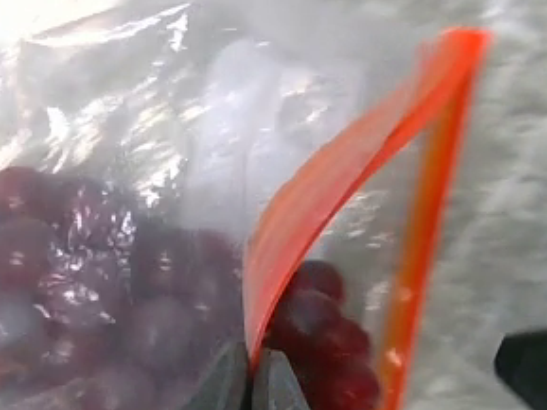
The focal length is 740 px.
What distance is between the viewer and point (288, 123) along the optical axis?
0.852ft

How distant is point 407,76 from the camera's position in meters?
0.260

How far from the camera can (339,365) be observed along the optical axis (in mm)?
216

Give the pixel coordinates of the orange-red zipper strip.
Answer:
(337, 176)

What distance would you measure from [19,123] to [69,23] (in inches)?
1.42

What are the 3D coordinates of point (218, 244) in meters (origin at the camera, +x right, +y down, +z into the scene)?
(-0.018, 0.014, 0.247)

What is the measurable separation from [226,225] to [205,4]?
0.242 feet

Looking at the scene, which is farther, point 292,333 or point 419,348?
point 419,348

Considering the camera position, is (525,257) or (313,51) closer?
(313,51)

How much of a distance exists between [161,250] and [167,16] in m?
0.077

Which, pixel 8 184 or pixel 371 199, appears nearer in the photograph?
pixel 8 184

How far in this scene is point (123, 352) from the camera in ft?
0.741

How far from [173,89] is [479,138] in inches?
4.36

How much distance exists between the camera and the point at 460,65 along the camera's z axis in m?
0.263

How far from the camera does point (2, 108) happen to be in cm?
24.5

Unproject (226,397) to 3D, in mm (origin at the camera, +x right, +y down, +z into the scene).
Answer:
(-7, 30, 112)

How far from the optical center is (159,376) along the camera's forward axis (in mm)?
222

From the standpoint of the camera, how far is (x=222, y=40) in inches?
9.97
